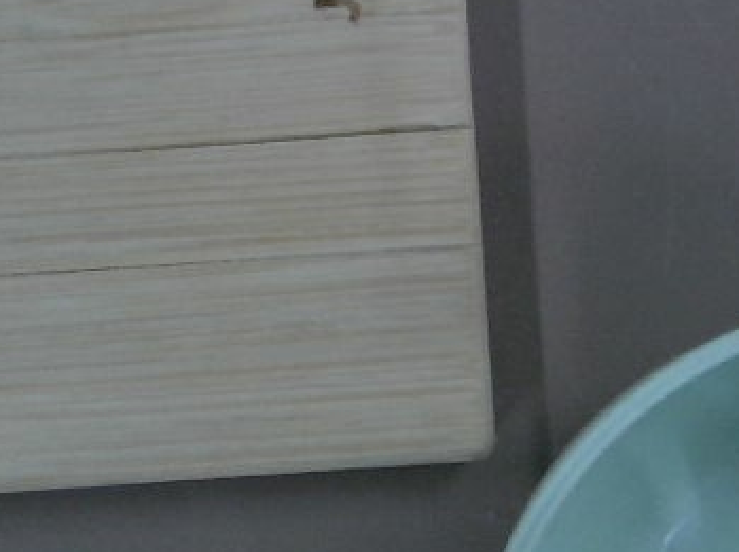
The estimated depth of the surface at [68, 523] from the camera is 203 mm.
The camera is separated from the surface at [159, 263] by 189 mm.
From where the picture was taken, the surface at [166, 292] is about 189 mm away.
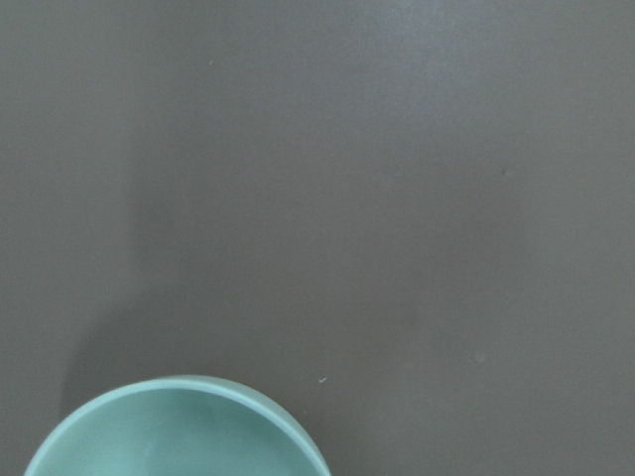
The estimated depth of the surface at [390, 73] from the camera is 230 mm.
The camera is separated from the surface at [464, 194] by 228 mm.
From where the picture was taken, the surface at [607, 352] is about 225 mm away.
